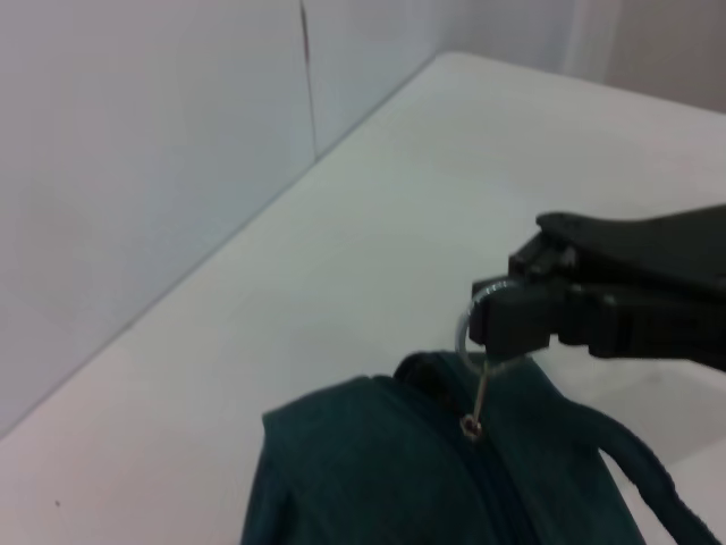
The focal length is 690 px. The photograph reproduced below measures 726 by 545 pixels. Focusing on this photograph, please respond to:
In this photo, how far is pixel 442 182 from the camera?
0.618m

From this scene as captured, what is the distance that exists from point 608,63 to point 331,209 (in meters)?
0.881

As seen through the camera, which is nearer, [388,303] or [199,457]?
[199,457]

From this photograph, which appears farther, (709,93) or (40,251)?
(709,93)

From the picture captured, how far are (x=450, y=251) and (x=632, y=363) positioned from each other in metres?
0.159

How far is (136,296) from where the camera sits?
0.500m

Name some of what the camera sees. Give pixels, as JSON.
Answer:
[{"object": "bag", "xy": [374, 477]}]

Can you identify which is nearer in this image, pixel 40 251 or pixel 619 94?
pixel 40 251

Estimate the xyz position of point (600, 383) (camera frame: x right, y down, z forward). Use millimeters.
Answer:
(160, 70, 456)

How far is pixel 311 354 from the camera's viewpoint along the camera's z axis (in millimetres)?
481

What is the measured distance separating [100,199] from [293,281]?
0.521 ft

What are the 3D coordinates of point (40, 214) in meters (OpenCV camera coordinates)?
(-0.180, -0.035, 0.399)

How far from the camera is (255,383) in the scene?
46.5 cm

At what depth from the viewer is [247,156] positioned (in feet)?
1.784

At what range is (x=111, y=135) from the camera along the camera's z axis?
1.375ft

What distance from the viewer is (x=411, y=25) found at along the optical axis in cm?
68.4

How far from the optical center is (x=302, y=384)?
46.3cm

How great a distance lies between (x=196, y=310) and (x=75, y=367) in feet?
0.297
